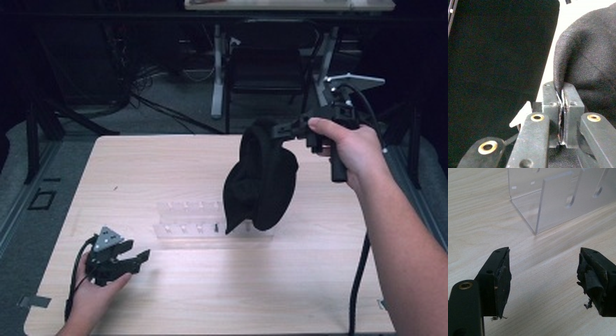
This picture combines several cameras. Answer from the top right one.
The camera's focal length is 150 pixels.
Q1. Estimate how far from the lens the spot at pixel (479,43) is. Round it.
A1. Depth: 110 centimeters.

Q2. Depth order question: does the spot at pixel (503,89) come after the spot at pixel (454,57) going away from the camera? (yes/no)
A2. yes

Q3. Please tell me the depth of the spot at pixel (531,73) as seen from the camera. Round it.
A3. 132 centimeters, roughly.

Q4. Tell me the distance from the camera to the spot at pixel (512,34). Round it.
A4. Close to 117 centimeters.

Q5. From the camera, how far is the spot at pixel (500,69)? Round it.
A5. Approximately 121 centimeters.

